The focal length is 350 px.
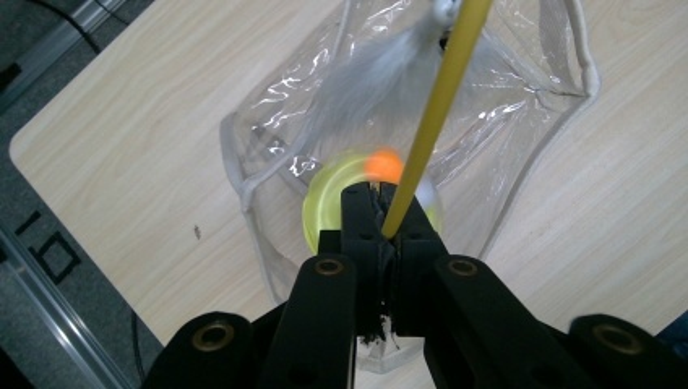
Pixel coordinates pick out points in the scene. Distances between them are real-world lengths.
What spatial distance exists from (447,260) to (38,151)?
48.0 centimetres

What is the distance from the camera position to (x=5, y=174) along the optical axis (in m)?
1.070

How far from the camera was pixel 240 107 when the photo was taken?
14.49 inches

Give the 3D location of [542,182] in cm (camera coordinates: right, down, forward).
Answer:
(20.0, -1.3, 35.2)

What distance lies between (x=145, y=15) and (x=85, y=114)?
126 mm

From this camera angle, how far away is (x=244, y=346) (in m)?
0.055

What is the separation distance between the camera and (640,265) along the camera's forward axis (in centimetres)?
34.7

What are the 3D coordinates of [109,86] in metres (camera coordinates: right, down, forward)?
(-0.256, -0.118, 0.381)

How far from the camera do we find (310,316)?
61mm

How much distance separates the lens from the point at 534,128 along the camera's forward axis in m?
0.351

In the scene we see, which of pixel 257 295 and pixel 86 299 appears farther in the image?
pixel 86 299

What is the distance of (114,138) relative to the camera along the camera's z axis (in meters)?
0.381

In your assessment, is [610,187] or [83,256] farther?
[83,256]

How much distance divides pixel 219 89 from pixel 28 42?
1133mm

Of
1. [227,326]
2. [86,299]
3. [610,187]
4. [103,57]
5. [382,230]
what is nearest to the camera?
[227,326]

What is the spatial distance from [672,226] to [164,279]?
52.2 centimetres

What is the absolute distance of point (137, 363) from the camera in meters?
1.045
